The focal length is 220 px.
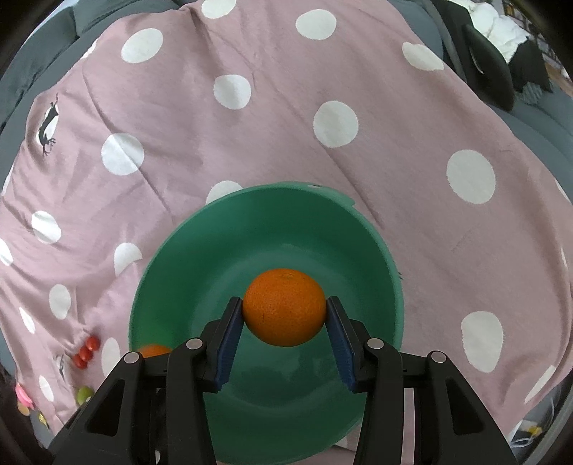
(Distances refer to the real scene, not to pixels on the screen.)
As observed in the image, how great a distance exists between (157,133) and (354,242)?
298 mm

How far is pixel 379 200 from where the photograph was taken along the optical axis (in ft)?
0.80

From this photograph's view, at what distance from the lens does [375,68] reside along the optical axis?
0.690ft

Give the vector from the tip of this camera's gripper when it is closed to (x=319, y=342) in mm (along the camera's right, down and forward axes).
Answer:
(28, 46, 43)

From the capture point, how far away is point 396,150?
22.9 cm

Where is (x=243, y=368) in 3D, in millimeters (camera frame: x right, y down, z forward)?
(-39, 114, 178)

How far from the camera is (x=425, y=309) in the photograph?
0.581ft

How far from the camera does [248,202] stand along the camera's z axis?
192mm

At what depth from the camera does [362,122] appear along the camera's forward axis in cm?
24.2

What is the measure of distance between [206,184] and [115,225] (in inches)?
6.65

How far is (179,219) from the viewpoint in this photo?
0.32 m

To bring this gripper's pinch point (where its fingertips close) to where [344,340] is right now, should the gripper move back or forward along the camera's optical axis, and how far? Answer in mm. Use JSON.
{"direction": "back", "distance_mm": 48}

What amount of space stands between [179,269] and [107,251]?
0.740ft

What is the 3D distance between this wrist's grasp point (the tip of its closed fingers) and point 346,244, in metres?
0.07

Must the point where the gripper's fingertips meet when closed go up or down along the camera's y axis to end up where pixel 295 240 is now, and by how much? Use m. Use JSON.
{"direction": "up", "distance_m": 0.041}

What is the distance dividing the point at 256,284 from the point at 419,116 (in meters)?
0.28

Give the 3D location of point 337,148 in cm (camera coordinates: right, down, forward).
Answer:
(6.9, -12.6, 26.4)

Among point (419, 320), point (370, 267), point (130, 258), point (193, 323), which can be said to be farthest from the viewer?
point (130, 258)

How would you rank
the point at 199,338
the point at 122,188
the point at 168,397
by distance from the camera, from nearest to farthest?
1. the point at 168,397
2. the point at 199,338
3. the point at 122,188

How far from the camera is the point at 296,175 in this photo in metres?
0.29

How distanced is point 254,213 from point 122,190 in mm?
230

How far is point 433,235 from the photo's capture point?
0.676 ft

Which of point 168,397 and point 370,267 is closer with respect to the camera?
point 168,397

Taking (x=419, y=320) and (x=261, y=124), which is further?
(x=261, y=124)

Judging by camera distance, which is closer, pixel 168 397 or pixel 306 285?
pixel 168 397

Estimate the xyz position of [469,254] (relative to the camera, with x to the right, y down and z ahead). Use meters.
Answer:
(0.201, 0.011, 0.179)

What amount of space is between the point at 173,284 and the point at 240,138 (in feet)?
0.77
